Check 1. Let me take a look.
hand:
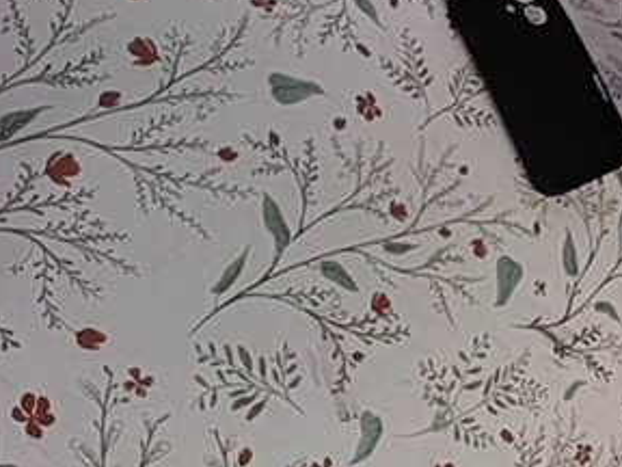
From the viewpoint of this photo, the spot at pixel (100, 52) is 32.9 cm away.
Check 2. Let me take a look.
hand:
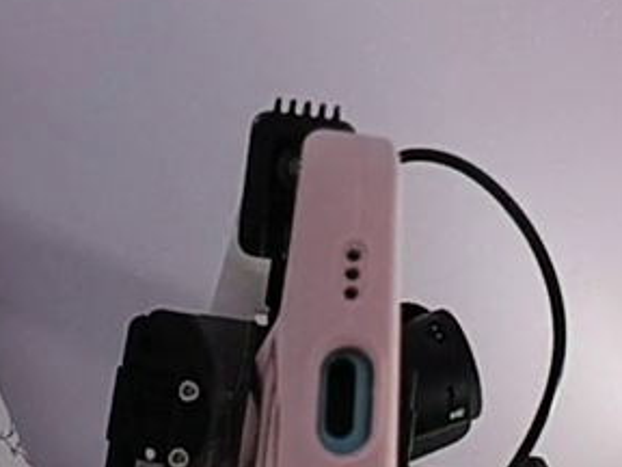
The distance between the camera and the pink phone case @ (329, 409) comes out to 7.1 cm.
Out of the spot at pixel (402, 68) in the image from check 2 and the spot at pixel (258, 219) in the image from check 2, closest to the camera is the spot at pixel (258, 219) in the image from check 2.
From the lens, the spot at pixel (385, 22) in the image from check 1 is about 42.4 cm away.
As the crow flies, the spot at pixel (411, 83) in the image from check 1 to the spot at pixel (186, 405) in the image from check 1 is 22.7 cm.
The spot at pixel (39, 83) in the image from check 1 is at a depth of 31.1 cm.
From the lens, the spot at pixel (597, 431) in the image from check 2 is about 80.0 cm away.
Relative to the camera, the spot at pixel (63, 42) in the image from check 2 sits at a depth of 69.5 cm.
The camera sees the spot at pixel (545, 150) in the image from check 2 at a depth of 76.3 cm.
